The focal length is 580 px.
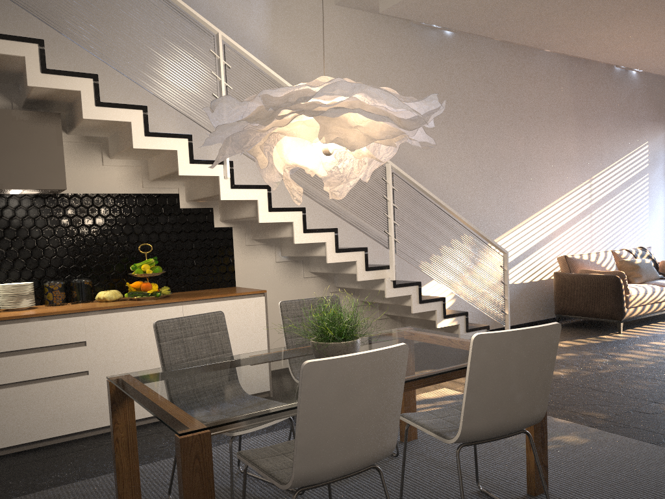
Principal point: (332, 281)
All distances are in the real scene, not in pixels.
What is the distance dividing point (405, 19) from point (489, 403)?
16.6ft

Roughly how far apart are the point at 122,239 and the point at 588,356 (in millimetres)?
4448

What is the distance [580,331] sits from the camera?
6.96m

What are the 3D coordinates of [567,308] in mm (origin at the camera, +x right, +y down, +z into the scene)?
(2946, 340, 7215)

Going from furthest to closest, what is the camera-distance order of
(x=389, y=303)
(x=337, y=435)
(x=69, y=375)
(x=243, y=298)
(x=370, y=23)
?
(x=370, y=23), (x=389, y=303), (x=243, y=298), (x=69, y=375), (x=337, y=435)

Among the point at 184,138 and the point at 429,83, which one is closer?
the point at 184,138

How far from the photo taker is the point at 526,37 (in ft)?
21.3

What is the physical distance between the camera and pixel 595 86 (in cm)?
805

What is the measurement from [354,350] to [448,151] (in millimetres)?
4495

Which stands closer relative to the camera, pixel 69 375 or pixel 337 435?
pixel 337 435

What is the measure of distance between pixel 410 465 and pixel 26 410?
2478 mm

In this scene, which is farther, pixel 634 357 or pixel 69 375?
pixel 634 357

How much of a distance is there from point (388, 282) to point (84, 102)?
8.89 ft

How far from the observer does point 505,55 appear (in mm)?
7010

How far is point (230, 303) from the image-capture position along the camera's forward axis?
4.48 meters

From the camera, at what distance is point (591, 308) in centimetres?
694

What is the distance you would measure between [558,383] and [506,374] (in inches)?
111

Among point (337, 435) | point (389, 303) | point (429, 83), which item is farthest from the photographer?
point (429, 83)

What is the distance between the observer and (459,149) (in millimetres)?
6640

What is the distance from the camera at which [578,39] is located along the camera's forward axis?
6637 mm

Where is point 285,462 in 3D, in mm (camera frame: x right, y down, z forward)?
(-178, 683, 2169)

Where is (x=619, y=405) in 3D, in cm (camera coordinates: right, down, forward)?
(204, 88, 408)

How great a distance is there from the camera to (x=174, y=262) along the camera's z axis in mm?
4826
